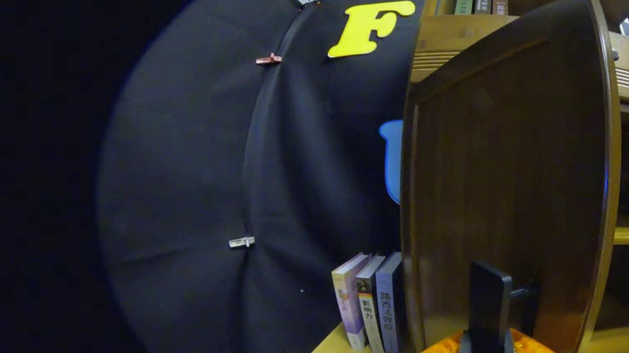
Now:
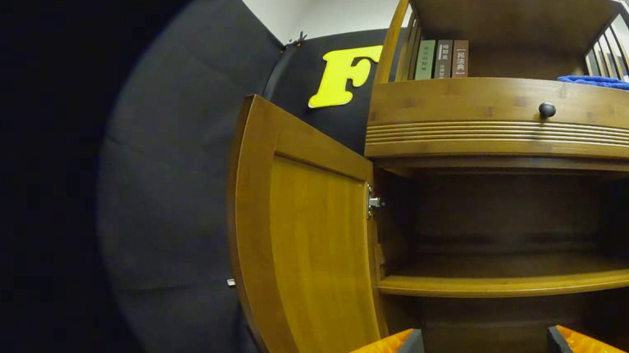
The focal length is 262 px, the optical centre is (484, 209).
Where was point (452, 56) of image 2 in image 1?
[491, 8]
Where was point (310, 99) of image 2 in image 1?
[330, 49]
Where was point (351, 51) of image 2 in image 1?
[376, 5]
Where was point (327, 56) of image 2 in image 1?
[350, 11]
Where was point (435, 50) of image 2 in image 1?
[473, 1]
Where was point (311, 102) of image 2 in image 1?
[331, 52]
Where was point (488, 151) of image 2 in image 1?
hidden
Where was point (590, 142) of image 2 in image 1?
out of view
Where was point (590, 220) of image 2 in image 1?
[622, 183]
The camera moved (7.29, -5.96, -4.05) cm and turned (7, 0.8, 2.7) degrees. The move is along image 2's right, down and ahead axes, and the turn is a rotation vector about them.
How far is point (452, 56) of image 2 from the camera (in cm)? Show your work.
Same point in image 1: (491, 8)
Lens distortion: too large to triangulate
Depth by eye: about 60.0 cm
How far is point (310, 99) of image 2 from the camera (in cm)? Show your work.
Same point in image 1: (330, 49)
Lens distortion: too large to triangulate
Depth by eye: about 73.9 cm
